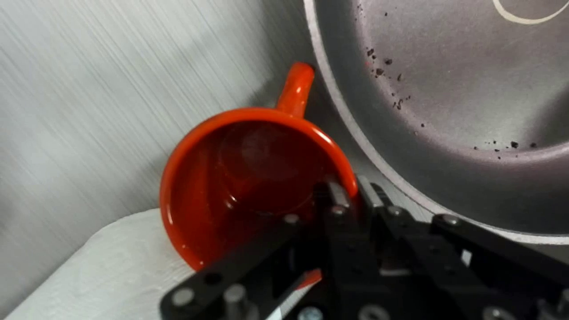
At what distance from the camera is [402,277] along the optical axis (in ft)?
0.32

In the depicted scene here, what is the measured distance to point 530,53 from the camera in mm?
209

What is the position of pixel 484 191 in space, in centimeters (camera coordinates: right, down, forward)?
(13.1, 2.0, 21.5)

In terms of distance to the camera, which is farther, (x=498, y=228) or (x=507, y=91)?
(x=507, y=91)

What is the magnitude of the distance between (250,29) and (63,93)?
0.12m

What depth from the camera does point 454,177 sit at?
216 millimetres

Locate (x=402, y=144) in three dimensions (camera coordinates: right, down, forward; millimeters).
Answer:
(75, -11, 210)

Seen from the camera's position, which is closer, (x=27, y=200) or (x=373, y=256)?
(x=373, y=256)

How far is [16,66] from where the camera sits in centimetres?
19.6

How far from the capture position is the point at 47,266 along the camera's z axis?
0.23 m

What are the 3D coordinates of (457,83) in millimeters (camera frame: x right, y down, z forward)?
(111, -51, 212)

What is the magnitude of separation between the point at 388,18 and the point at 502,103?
9.7 cm

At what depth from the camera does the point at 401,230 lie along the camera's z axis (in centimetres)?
11.7

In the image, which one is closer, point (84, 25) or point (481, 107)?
point (84, 25)

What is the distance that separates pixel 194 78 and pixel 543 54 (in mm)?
223

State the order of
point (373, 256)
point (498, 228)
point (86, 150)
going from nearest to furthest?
point (373, 256) → point (498, 228) → point (86, 150)

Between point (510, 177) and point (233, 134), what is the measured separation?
0.19 metres

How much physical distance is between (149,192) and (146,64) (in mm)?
84

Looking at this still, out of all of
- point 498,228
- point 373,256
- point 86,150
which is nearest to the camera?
point 373,256

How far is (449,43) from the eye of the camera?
205mm

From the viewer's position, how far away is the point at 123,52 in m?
0.20

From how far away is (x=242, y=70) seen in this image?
0.663ft

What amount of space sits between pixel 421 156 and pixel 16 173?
26.6 centimetres
